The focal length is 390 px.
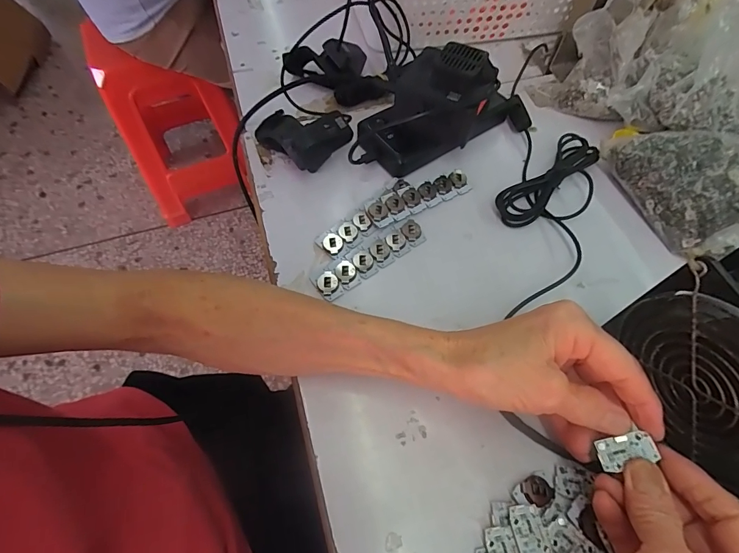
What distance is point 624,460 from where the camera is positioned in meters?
0.220

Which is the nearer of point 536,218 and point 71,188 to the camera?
point 536,218

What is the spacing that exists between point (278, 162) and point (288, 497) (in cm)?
38.6

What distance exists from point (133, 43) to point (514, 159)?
96.0 centimetres

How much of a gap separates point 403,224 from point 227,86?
890 mm

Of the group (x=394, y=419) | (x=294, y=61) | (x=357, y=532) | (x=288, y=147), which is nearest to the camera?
(x=357, y=532)

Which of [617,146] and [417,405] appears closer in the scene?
[417,405]

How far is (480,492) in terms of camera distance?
253 mm

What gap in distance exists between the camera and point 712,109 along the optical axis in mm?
351

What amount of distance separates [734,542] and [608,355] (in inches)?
3.76

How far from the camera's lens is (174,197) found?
127.9 centimetres

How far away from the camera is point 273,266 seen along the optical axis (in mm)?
339

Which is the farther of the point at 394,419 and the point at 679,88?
the point at 679,88

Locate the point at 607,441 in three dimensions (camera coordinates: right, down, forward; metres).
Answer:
(0.136, 0.094, 0.225)

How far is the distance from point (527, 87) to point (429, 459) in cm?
42.7

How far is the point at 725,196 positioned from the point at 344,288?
12.93 inches

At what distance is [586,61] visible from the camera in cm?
42.0

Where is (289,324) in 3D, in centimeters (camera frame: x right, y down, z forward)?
(-5.3, 3.2, 26.0)

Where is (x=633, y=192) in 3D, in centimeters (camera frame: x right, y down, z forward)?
(24.4, -7.7, 36.3)

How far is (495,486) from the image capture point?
254mm

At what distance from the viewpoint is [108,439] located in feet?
1.160

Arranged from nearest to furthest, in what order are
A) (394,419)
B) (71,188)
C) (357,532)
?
(357,532)
(394,419)
(71,188)

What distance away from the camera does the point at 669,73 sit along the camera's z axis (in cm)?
37.5
